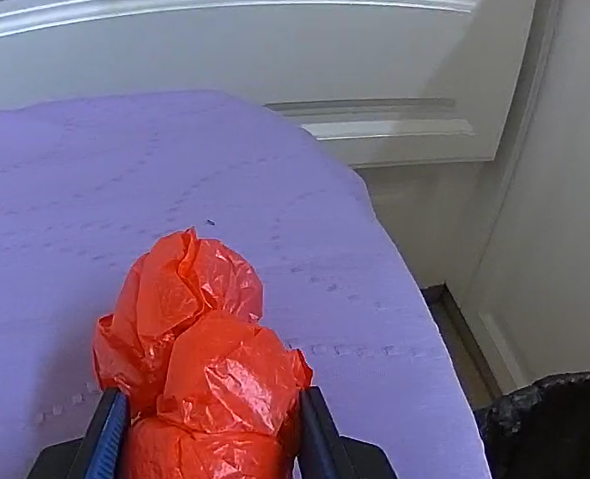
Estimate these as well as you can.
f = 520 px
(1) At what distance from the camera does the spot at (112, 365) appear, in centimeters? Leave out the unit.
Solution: 11.6
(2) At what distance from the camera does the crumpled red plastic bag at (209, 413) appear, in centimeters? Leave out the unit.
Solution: 9.8
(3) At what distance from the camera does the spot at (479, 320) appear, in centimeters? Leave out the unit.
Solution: 81.4
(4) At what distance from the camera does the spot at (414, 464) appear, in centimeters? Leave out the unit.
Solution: 13.4
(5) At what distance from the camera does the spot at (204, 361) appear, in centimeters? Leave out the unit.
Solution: 10.4
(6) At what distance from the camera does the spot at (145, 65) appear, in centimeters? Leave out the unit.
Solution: 46.7
